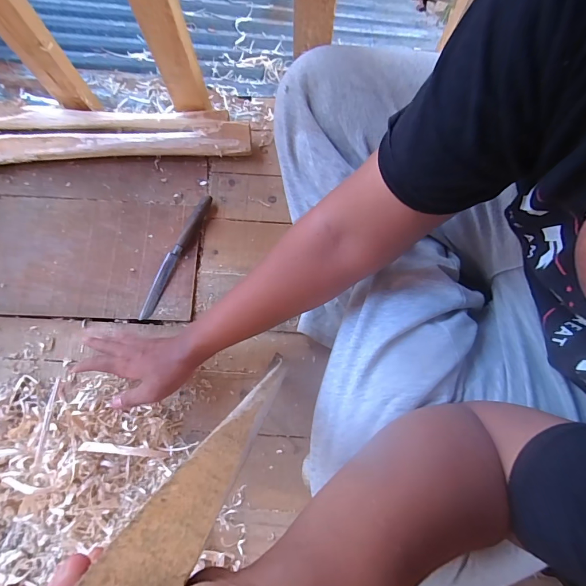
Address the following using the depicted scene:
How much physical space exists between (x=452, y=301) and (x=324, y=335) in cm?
20.1

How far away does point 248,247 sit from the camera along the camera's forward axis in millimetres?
574

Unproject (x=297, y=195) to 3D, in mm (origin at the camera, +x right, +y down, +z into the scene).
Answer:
(6, -127, 473)

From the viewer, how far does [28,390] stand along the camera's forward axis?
0.521 metres

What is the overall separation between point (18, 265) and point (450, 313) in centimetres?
62.4

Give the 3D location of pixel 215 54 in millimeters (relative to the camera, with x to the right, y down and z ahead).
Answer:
(-269, -827, 1259)

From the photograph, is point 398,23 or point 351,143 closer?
point 351,143

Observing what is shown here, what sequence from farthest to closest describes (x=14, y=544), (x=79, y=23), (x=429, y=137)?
1. (x=79, y=23)
2. (x=14, y=544)
3. (x=429, y=137)

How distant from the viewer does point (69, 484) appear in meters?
0.466

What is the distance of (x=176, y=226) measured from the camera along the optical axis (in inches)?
22.94

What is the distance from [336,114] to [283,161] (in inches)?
3.65

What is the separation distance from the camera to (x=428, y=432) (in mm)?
259

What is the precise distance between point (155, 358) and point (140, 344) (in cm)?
5.1

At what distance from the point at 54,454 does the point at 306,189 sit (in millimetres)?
483

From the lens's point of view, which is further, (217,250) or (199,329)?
(217,250)

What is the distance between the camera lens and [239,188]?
598 mm

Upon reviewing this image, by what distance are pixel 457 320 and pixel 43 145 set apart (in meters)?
0.649

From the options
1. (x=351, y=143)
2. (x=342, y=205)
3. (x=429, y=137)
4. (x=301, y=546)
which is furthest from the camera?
(x=351, y=143)

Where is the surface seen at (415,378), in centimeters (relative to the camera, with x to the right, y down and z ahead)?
(11.3, 7.9, 33.4)

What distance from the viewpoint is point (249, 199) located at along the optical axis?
0.593 m

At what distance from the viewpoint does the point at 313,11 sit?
435mm

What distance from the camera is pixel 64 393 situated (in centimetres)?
51.9

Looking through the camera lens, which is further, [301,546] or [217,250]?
[217,250]
